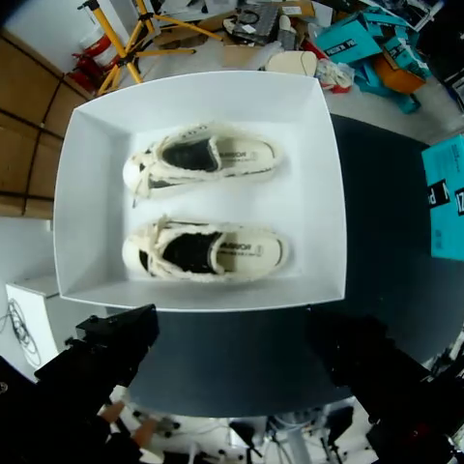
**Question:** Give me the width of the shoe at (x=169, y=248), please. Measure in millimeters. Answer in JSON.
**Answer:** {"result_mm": 75}

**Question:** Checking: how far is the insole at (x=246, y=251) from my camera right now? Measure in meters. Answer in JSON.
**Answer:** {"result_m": 0.314}

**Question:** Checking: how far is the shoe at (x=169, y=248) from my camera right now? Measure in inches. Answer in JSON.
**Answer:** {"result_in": 11.1}

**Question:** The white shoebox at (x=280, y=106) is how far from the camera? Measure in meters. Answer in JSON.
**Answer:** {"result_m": 0.277}

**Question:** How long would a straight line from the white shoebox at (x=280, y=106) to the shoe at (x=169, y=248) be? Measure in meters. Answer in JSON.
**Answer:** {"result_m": 0.285}

